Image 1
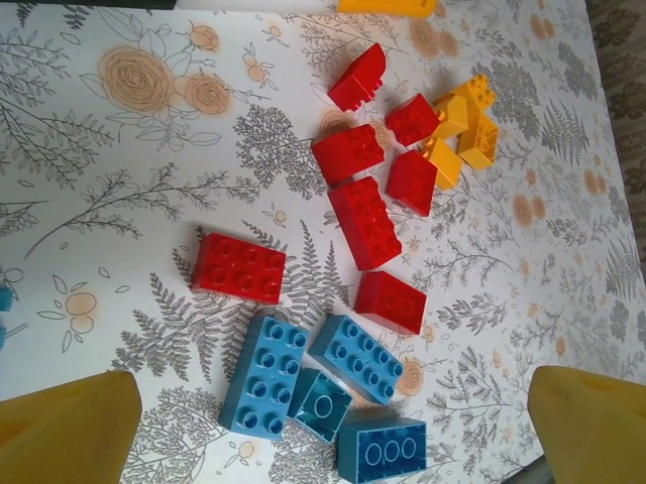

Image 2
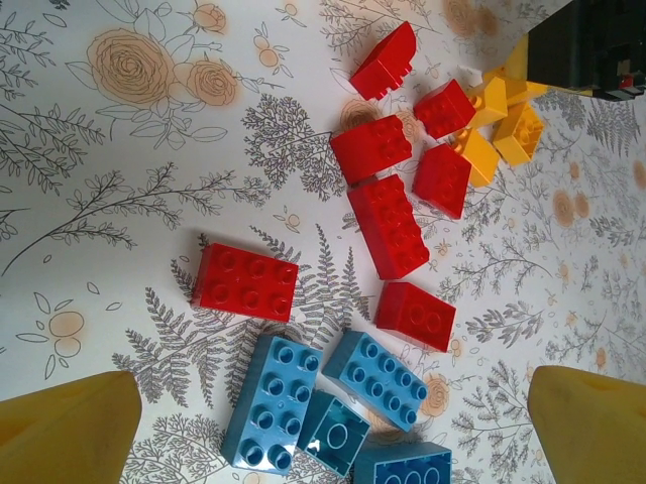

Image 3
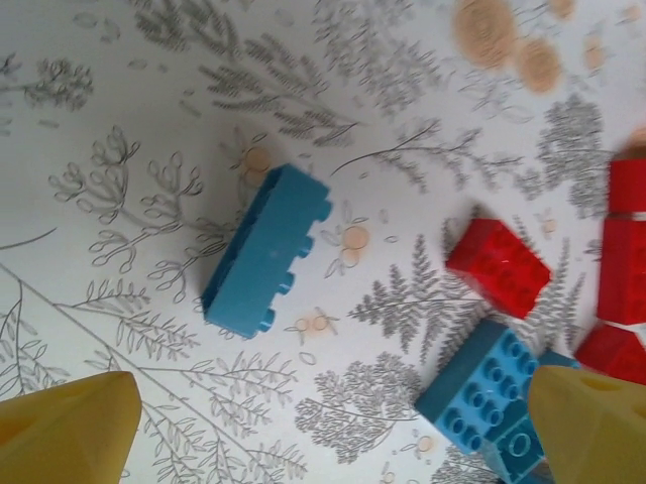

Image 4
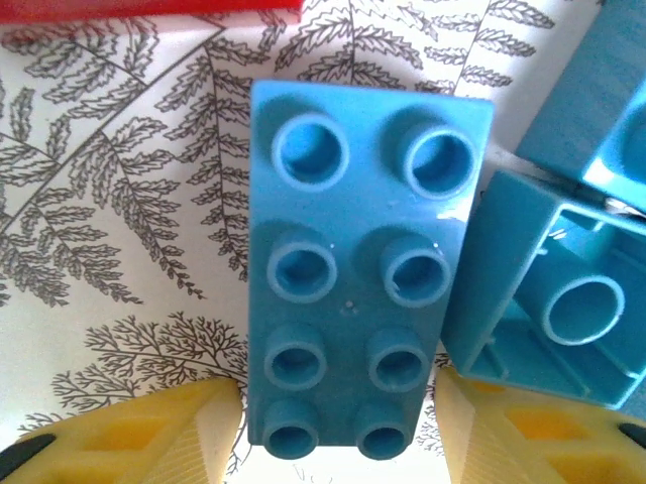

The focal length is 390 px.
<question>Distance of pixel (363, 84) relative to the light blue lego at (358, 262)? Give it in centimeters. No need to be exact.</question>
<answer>3 cm</answer>
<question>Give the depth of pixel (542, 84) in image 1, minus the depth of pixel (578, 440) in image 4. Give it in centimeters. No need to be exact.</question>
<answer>48 cm</answer>
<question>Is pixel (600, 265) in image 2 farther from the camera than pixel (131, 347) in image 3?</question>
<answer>yes</answer>
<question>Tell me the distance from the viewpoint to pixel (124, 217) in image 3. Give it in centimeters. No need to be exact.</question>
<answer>15 cm</answer>
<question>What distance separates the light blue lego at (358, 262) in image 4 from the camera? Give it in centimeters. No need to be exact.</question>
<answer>6 cm</answer>
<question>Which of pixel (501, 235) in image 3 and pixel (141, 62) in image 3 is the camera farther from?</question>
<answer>pixel (501, 235) in image 3</answer>
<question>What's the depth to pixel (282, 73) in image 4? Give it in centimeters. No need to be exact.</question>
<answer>6 cm</answer>
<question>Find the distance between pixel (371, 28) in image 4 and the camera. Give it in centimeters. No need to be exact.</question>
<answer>6 cm</answer>
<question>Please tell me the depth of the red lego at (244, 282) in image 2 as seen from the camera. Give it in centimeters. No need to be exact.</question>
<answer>20 cm</answer>
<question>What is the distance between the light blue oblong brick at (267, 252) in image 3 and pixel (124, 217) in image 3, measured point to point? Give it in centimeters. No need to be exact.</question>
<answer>6 cm</answer>
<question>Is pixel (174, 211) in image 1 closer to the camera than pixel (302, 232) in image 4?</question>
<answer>no</answer>
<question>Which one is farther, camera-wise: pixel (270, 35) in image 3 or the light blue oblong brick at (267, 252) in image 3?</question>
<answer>pixel (270, 35) in image 3</answer>
